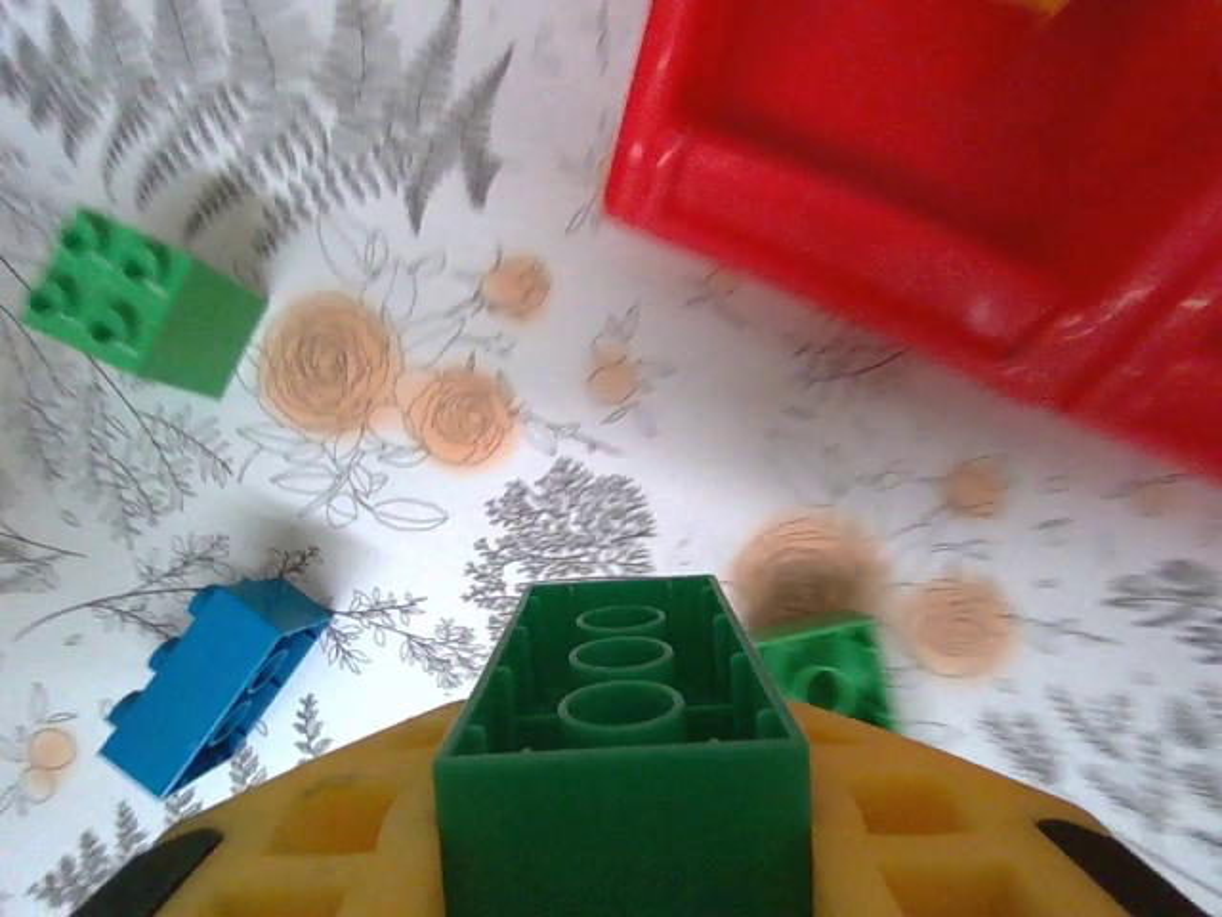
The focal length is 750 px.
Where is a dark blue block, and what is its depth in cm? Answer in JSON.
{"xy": [222, 673], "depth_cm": 17.2}
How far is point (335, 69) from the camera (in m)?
0.217
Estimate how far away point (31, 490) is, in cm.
20.9
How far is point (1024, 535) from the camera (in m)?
0.204
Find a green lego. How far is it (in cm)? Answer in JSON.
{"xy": [621, 768], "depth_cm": 6.3}
